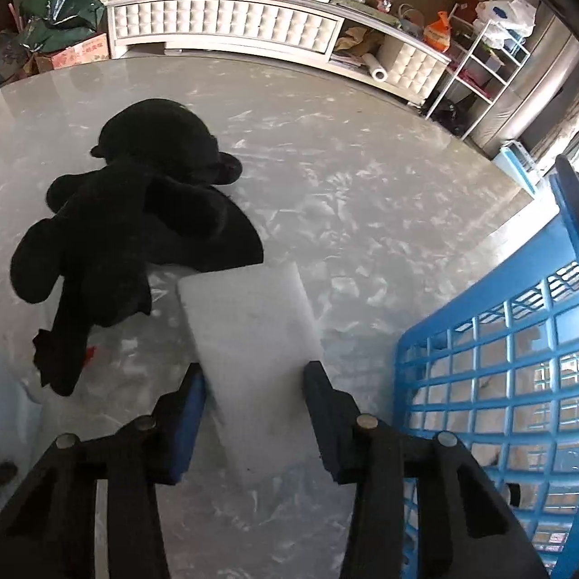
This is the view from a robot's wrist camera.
In the real world, how wide is the white foam block at (248, 316) in centimetres? Roughly is fine. Number only.
5
Find the distance between the white foam block at (248, 316) and the camera. Answer in centimetres. Roughly is fine. Number only.
13
Quick one: depth of the black plush toy at (127, 226) in centimetres? Roughly is fine. Number only.
10
